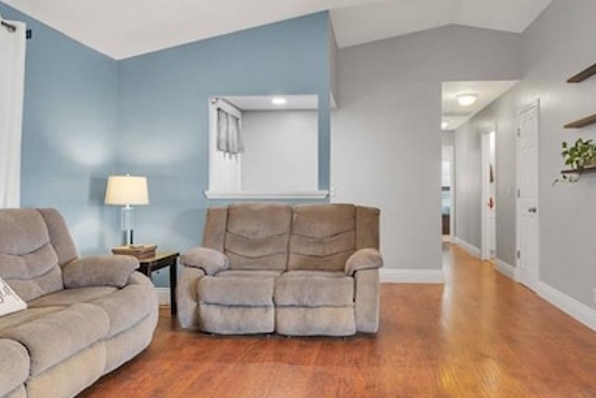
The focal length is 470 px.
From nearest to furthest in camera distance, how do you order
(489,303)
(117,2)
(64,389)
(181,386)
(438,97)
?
1. (64,389)
2. (181,386)
3. (117,2)
4. (489,303)
5. (438,97)

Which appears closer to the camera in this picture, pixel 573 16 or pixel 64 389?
pixel 64 389

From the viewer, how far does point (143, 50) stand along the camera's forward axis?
4.63 meters

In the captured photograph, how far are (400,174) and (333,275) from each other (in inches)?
96.7

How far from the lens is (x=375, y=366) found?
9.56ft

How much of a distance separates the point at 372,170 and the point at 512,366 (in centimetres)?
314

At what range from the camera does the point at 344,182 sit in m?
5.70

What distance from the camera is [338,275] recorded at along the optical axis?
11.7 feet

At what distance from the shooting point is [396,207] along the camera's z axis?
18.4 ft

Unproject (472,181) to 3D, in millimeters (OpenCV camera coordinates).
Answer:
(3004, -318, 7967)

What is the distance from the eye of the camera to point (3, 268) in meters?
2.74

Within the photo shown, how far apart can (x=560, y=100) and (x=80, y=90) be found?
4.32 meters

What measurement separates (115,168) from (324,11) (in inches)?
102

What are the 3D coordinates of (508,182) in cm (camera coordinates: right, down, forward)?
(269, -22, 591)

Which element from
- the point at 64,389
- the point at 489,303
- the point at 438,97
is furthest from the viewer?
the point at 438,97

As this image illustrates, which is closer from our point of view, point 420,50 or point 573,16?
point 573,16

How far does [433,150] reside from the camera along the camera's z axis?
5540 mm

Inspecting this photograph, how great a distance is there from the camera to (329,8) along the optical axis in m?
4.43

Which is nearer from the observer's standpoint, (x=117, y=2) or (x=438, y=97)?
(x=117, y=2)

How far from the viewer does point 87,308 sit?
2.50 metres

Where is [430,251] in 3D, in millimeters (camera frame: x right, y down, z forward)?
(1577, 609, 5558)

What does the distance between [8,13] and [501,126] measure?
553cm

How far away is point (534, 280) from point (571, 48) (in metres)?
2.38
